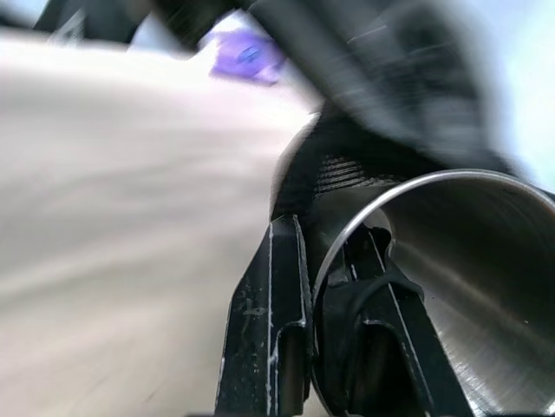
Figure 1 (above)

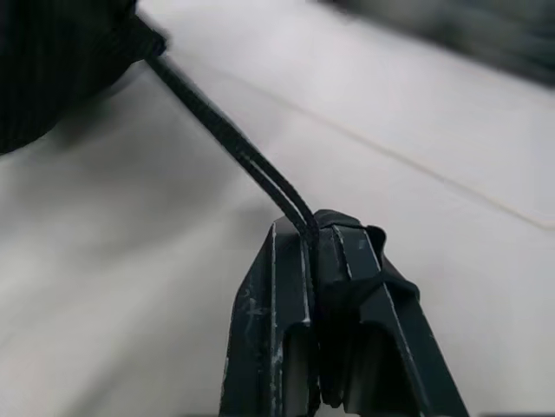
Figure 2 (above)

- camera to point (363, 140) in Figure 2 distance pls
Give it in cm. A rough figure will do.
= 17
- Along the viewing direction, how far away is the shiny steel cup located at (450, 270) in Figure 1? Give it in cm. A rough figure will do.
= 11
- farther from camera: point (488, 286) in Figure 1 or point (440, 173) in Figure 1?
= point (488, 286) in Figure 1
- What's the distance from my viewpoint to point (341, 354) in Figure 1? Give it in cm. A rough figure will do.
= 6
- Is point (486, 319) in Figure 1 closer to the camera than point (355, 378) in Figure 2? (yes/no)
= No.
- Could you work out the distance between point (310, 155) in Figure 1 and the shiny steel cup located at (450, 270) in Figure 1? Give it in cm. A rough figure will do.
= 6
